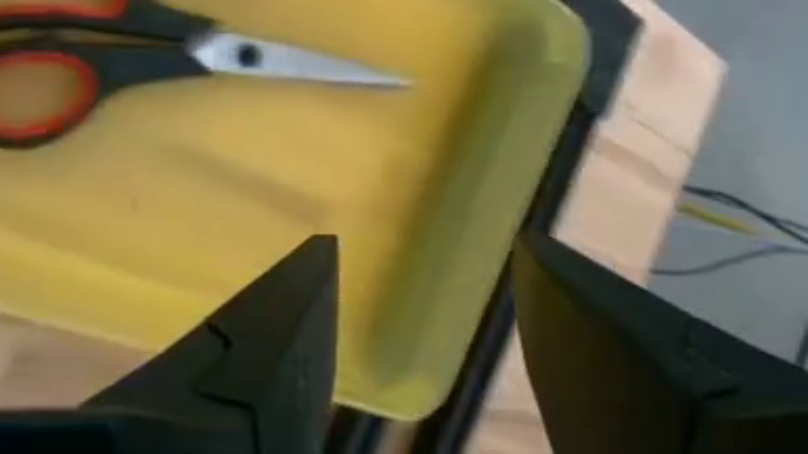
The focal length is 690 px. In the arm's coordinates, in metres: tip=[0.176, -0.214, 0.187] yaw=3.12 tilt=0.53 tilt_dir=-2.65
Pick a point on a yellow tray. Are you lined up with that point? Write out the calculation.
Yellow tray: pixel (130, 235)
Going straight down, the gripper lands at: (188, 152)
Error right in the picture ≈ -0.023 m
Error up in the picture ≈ -0.033 m
Picture right, in the arm's axes = (cos(yaw), sin(yaw)) = (cos(3.12), sin(3.12)) = (-1.000, 0.022)
Picture up, in the arm's axes = (-sin(yaw), cos(yaw)) = (-0.022, -1.000)
Move = error right * picture right + error up * picture up = -0.023 * (-1.000, 0.022) + (-0.033) * (-0.022, -1.000) = (0.024, 0.032) m
Goal = tip + move = (0.176, -0.214) + (0.024, 0.032) = (0.200, -0.182) m
Distance to move = sqrt(0.024^2 + 0.032^2) = 0.040 m
Lined up (within 0.02 m)? 0.040 >= 0.02, so no
